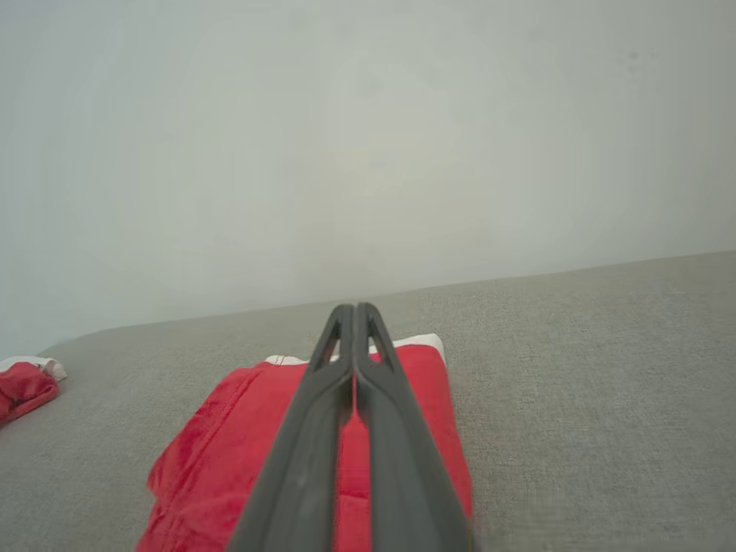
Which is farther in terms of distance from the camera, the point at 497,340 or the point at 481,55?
the point at 481,55

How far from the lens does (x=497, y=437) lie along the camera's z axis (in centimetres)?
22.5

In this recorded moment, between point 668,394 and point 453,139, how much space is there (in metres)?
0.414

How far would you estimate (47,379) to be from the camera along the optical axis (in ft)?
1.305

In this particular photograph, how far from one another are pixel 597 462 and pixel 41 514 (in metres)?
0.378

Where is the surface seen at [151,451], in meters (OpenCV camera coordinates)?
(-0.171, 0.138, 0.282)

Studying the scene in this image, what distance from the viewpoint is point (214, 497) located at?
184mm

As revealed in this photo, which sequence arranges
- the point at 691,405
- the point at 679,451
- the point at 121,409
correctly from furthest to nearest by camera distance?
the point at 121,409, the point at 691,405, the point at 679,451

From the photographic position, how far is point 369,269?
637 millimetres

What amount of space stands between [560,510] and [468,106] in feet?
1.590

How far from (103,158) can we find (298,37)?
0.406 m

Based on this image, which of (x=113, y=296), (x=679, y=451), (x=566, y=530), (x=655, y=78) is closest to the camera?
(x=566, y=530)

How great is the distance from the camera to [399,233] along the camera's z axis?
0.603 m

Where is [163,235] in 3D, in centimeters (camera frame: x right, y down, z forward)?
(-37.7, -7.4, 69.4)

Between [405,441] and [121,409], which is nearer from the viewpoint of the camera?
[405,441]

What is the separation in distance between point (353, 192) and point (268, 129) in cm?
15.7

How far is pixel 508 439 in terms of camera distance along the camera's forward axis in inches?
8.70

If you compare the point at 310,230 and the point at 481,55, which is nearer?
the point at 481,55

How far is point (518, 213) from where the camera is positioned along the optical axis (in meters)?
0.553

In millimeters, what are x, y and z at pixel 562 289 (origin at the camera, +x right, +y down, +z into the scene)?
(193, 13, 371)

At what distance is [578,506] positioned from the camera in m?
0.178

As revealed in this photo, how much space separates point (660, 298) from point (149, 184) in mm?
740

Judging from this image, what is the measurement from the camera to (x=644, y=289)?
0.337m
